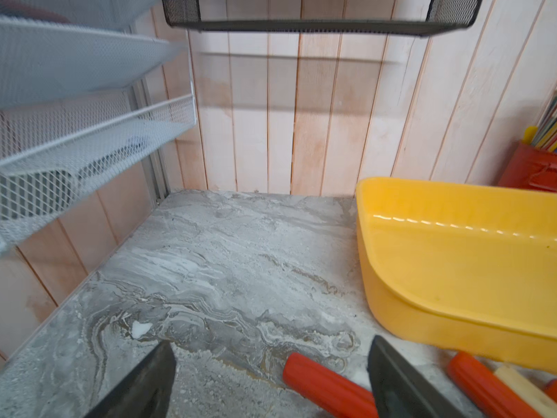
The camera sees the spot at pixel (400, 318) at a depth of 8.5 inches.
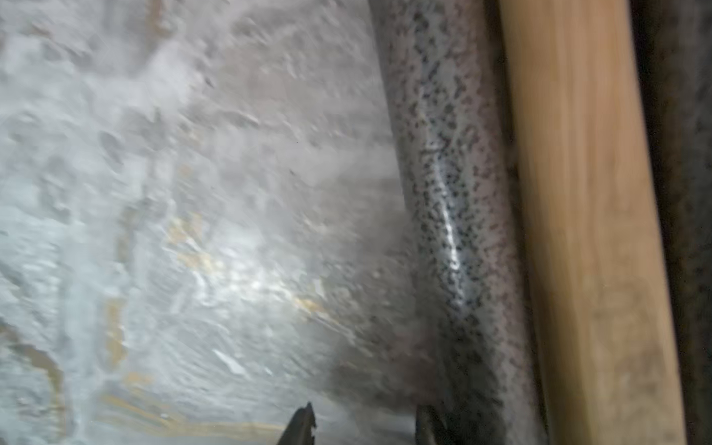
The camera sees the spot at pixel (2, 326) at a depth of 4.5 inches.
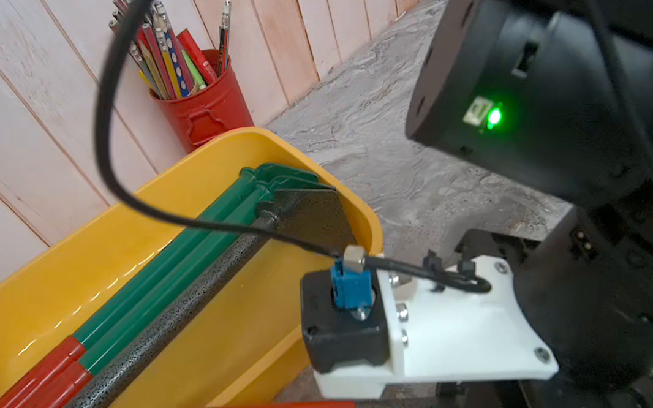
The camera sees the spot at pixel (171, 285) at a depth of 13.6 inches.
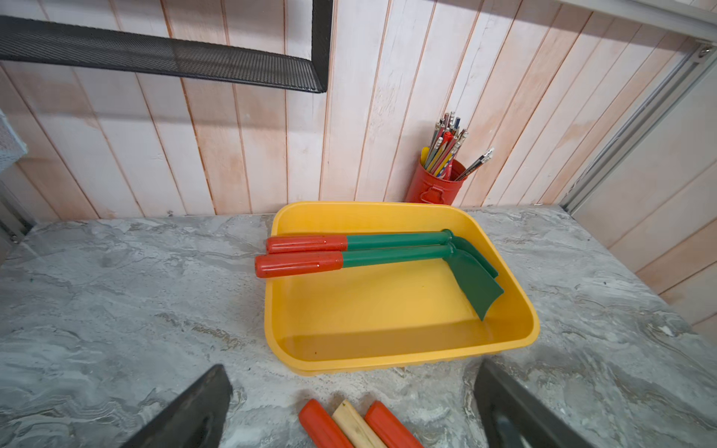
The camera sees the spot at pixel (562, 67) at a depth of 17.4 inches.
